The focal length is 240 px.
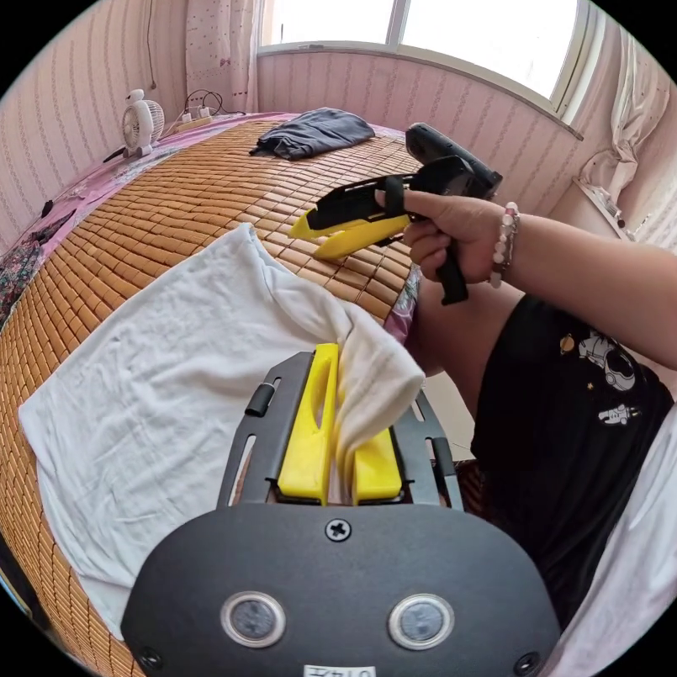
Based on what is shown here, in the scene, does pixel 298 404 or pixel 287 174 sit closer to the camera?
pixel 298 404

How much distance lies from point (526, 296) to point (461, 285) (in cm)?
8.2

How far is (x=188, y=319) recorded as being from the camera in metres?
0.246

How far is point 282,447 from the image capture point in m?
0.069

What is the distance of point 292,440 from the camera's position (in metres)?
0.073

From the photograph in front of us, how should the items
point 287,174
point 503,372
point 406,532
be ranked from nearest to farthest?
point 406,532
point 503,372
point 287,174

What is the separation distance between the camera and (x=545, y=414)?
0.160 m

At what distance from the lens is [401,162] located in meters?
0.539

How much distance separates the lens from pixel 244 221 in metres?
0.360

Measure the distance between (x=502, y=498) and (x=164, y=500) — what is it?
36.5 centimetres

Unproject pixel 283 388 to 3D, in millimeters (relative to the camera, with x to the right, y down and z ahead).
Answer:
(-22, 19, 91)

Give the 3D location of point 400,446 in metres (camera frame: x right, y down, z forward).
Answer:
(0.020, 0.035, 0.070)

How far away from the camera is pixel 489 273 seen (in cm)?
19.5

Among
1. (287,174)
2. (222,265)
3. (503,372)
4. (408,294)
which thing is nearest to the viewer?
(503,372)

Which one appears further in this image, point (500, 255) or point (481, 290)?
point (481, 290)

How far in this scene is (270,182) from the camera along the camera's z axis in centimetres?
43.2

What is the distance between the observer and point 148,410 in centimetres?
18.9

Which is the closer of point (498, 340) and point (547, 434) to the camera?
point (547, 434)

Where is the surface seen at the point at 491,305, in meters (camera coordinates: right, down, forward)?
(0.174, -0.038, 0.234)

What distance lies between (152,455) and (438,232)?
355 millimetres

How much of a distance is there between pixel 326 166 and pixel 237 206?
260 mm

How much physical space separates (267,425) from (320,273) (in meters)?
0.261
